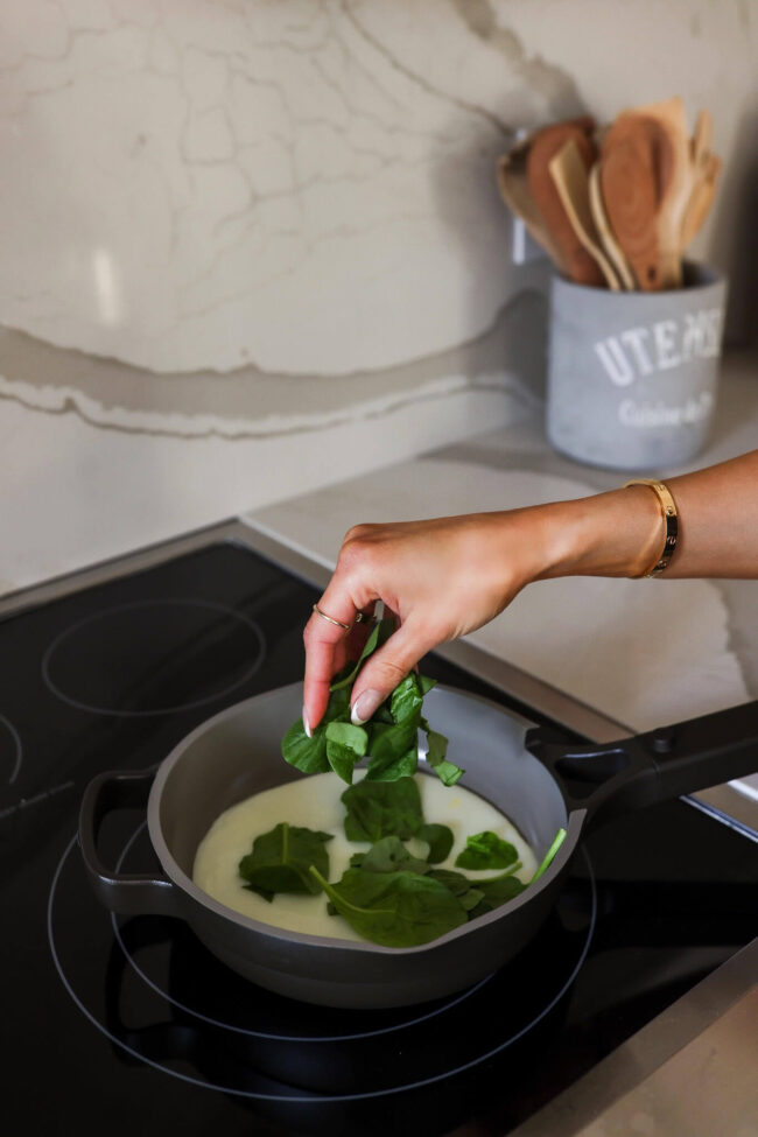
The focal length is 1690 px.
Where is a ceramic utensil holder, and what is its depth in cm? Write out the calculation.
Location: (633, 370)
Endpoints: (580, 461), (699, 265)
Apparent span = sqrt((699 - 580)^2 + (461 - 265)^2) = 229 px
True span ≈ 19.4 cm
Depth = focal length * true span / apparent span = 1690 * 19.4 / 229 = 143.2 cm
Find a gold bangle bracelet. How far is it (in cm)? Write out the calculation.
Location: (667, 523)
Endpoints: (653, 478), (665, 570)
Apparent span = sqrt((665 - 653)^2 + (570 - 478)^2) = 93 px
True span ≈ 5.9 cm
Depth = focal length * true span / apparent span = 1690 * 5.9 / 93 = 107.2 cm
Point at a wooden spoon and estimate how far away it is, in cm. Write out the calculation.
Location: (672, 187)
Endpoints: (672, 287), (674, 98)
Apparent span = sqrt((674 - 672)^2 + (287 - 98)^2) = 189 px
True span ≈ 15.6 cm
Depth = focal length * true span / apparent span = 1690 * 15.6 / 189 = 139.5 cm
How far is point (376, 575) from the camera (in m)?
0.97
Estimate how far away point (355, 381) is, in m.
1.45
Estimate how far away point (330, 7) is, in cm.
130.5
